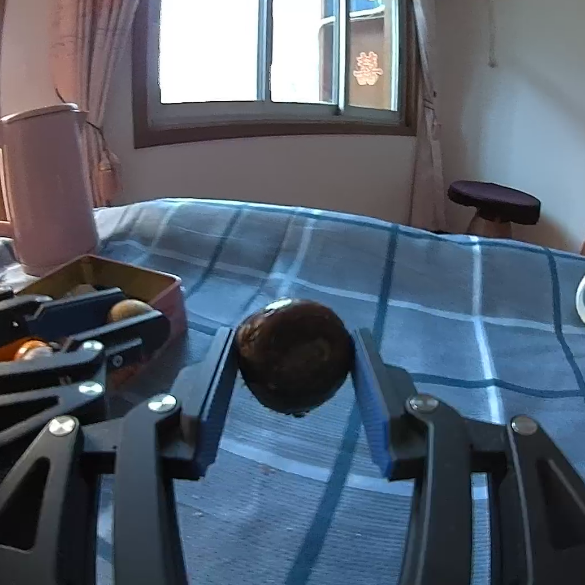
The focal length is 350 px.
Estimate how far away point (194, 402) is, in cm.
7.7
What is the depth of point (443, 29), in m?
2.065
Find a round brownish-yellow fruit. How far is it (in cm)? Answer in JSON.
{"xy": [129, 308], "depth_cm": 15.5}
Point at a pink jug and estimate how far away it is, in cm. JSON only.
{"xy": [51, 226], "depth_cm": 39.2}
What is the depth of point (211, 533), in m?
0.134
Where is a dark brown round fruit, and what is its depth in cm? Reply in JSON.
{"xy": [295, 349], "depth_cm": 10.7}
